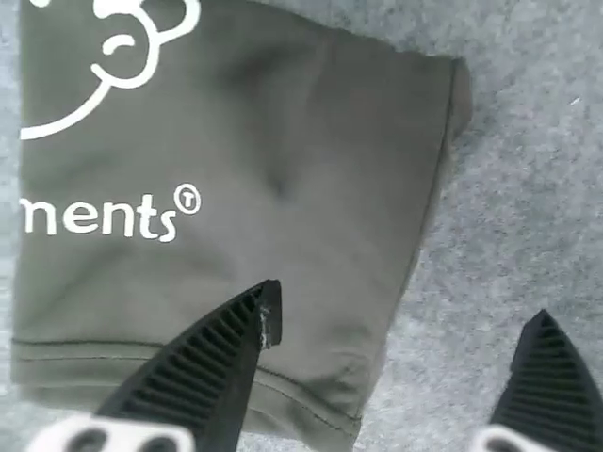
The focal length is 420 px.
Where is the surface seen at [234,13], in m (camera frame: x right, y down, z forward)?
(-0.027, -0.076, 0.152)

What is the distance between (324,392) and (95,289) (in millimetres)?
117

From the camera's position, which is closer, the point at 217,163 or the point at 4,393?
the point at 217,163

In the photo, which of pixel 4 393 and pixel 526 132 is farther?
pixel 4 393

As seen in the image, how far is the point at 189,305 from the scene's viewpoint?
0.188 meters

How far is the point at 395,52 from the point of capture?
15.2 cm

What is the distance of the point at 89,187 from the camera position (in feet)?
0.601

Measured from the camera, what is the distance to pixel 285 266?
0.187 m

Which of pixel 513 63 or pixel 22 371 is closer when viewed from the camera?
pixel 513 63

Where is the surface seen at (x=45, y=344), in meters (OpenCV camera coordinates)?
(-0.122, 0.054, 0.196)

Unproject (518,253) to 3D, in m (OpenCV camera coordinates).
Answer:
(0.085, 0.011, 0.173)

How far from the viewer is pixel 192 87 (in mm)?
163

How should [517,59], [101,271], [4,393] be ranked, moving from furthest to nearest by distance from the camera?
[4,393], [101,271], [517,59]

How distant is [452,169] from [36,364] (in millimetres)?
205

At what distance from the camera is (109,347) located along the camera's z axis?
194 millimetres

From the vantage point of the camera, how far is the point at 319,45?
6.05 inches

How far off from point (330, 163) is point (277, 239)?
40 millimetres

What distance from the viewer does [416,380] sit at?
0.659 feet

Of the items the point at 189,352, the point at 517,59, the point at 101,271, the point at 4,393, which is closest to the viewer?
the point at 189,352

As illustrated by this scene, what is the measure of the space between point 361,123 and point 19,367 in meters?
0.194

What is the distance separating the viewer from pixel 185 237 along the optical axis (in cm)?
18.7

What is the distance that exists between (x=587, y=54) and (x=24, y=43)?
0.209m

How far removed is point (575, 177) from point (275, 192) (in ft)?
0.379
